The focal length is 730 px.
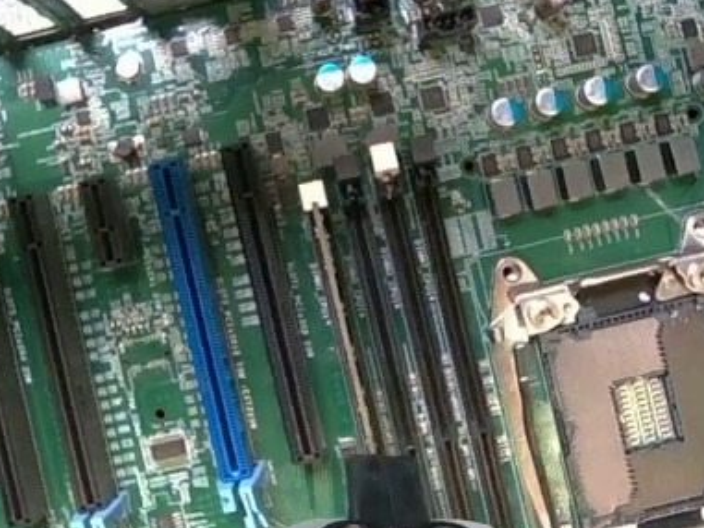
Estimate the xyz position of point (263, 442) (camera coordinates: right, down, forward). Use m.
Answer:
(-0.026, 0.051, 0.212)

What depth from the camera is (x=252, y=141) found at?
8.15 inches

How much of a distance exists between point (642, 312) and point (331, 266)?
0.292 ft

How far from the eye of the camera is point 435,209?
0.667 feet

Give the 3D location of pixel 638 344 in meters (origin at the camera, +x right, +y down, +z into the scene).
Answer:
(0.081, 0.023, 0.211)

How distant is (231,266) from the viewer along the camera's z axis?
20.9 centimetres

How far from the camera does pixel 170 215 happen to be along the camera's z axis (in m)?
0.197

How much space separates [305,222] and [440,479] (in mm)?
82

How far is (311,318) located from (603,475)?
0.094 metres

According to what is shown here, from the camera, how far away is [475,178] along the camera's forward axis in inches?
8.22

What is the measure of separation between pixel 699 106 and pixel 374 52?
9.5cm

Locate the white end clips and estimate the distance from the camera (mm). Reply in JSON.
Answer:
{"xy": [315, 192], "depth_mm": 188}

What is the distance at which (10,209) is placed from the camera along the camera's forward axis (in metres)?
0.196

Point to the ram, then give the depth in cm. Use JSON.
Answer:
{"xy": [339, 320], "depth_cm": 20.7}

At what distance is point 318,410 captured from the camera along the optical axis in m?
0.212

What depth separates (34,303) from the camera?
200mm
